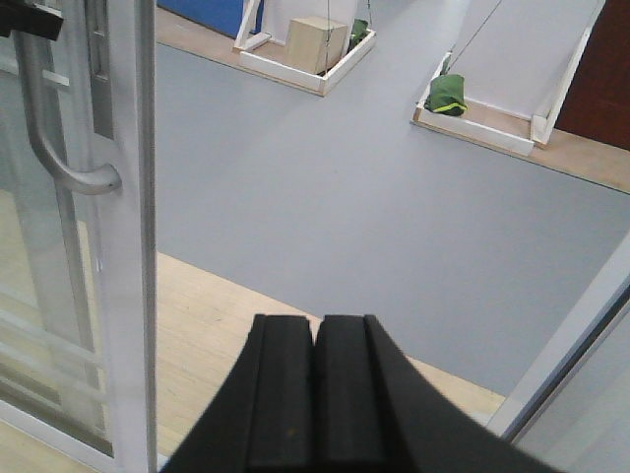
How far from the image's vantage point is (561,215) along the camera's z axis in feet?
7.211

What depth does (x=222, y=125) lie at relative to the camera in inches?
89.05

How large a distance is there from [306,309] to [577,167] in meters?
1.906

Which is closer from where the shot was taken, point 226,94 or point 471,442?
point 471,442

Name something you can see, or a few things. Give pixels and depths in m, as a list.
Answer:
- door stile (131, 247): 0.607 m
- cardboard box (317, 44): 2.673 m
- green bag (448, 96): 2.614 m

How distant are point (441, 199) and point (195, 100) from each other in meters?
1.278

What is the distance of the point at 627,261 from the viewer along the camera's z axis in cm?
43.3

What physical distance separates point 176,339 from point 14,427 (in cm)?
39.0

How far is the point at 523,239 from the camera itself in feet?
6.525

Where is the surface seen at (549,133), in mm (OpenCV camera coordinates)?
(1304, -481, 2698)

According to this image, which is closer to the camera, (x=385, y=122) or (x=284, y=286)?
(x=284, y=286)

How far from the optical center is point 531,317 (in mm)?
1640

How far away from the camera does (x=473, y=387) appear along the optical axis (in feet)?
4.441

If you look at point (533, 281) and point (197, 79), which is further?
point (197, 79)

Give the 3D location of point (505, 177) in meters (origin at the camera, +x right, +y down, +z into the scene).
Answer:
(0.936, -0.209, 2.377)

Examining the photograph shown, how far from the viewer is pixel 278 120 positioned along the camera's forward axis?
2.391m

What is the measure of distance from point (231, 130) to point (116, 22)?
1822mm

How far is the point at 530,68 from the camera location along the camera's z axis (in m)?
2.873
